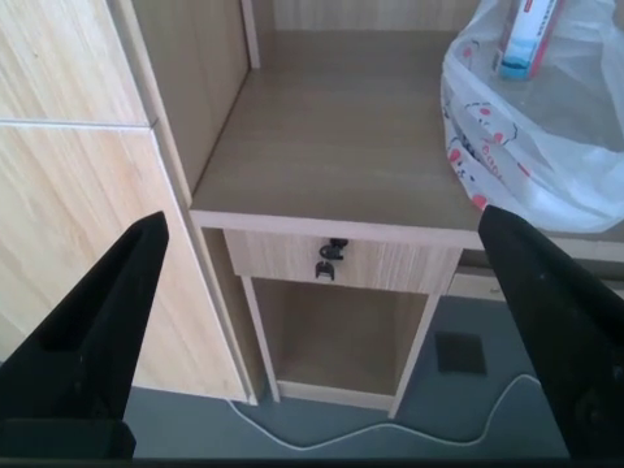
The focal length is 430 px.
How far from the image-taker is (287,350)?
89.2 centimetres

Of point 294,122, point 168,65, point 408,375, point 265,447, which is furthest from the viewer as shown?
point 265,447

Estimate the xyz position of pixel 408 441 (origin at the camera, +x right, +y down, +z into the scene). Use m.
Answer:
(0.202, 0.430, 0.899)

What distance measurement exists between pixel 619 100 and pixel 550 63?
101mm

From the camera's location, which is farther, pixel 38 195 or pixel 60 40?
pixel 38 195

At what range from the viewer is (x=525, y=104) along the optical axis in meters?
0.51

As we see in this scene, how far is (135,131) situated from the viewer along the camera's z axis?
1.213 ft

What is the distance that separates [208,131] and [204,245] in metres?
0.13

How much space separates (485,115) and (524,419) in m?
0.73

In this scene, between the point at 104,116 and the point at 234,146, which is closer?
the point at 104,116

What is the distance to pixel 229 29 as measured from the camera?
518 mm

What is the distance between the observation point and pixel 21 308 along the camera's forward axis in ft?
2.29

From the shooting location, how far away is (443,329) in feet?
3.32

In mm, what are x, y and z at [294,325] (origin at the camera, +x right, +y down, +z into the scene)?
(-35, 197, 921)

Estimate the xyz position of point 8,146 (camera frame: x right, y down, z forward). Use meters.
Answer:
(-0.302, -0.088, 0.410)

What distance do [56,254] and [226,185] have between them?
267 millimetres

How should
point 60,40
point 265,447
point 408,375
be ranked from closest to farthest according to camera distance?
point 60,40, point 408,375, point 265,447

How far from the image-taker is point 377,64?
0.63 meters

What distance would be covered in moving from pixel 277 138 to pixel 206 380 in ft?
1.68

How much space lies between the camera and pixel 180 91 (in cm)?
40.3

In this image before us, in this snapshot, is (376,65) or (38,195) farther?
(376,65)

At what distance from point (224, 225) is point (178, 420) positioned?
0.62m

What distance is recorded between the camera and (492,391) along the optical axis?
93.2 cm
